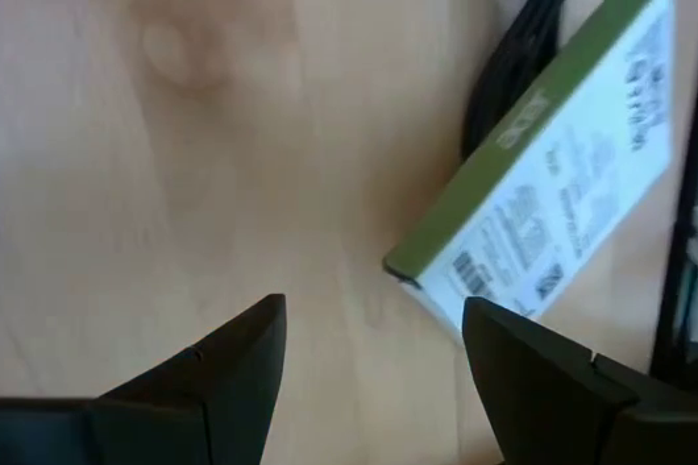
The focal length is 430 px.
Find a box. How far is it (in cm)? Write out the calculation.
Pixel: (557, 185)
Opposite edges: (437, 316), (672, 39)
Apparent size = sqrt((672 - 437)**2 + (316 - 39)**2) = 363 px
Real size ~ 10.9 cm
Depth = focal length * real size / apparent size = 430 * 10.9 / 363 = 12.9 cm
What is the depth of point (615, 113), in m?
0.126
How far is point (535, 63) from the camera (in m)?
0.139
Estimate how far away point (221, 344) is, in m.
0.076
